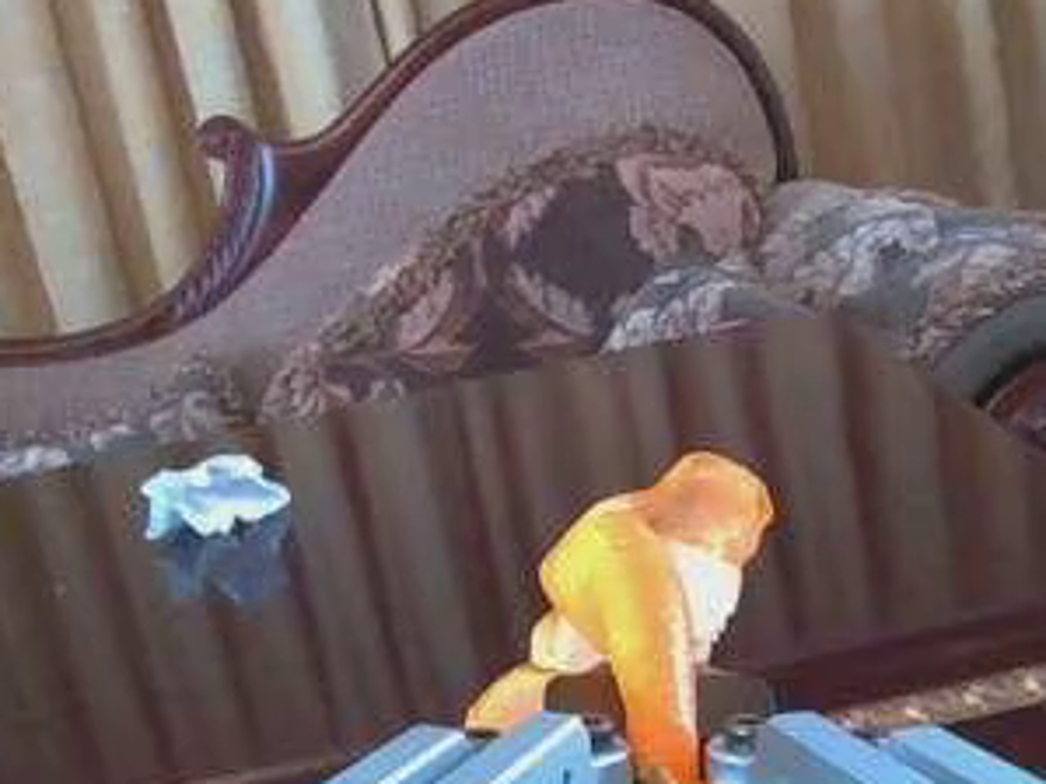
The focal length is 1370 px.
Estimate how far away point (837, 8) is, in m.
2.565
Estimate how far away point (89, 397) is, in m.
1.940
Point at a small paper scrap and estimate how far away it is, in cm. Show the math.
Location: (222, 495)
Opposite edges: (147, 516), (267, 479)
Size in pixels = sqrt((267 - 147)**2 + (516 - 479)**2) = 126 px
Real size ~ 6.1 cm
Depth = focal length * real size / size in pixels = 1370 * 6.1 / 126 = 66.3 cm
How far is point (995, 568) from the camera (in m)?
0.492
